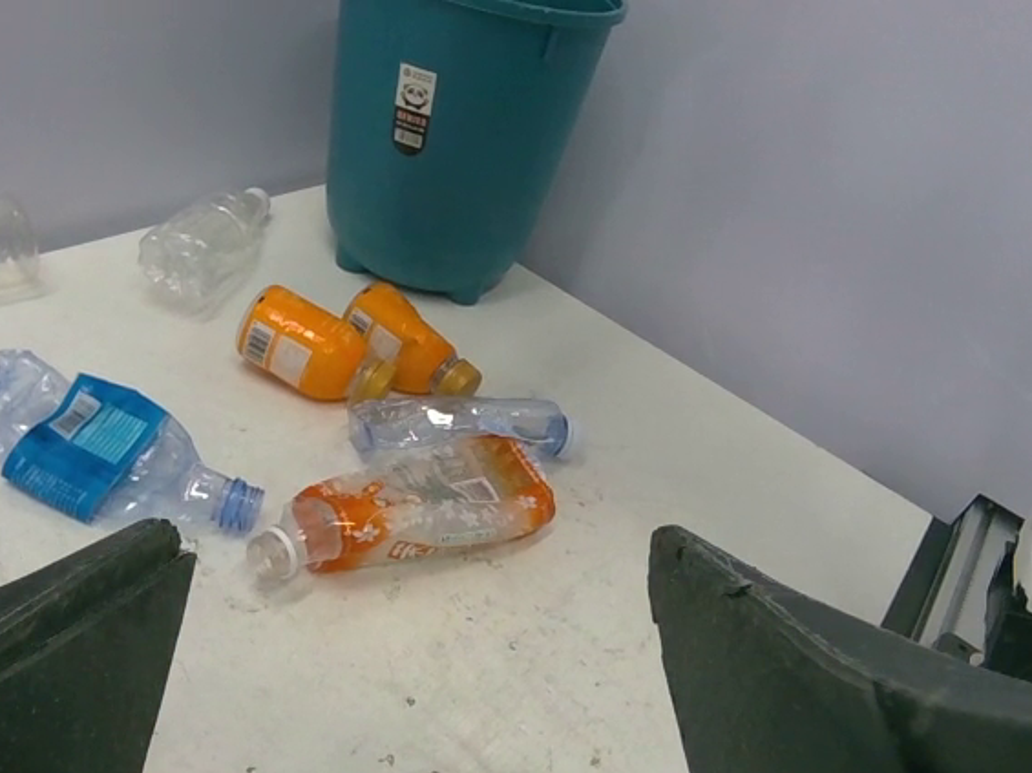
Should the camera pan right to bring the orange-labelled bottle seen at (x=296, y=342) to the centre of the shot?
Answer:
no
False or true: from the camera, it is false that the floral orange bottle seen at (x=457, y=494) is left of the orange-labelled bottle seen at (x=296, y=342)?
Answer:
true
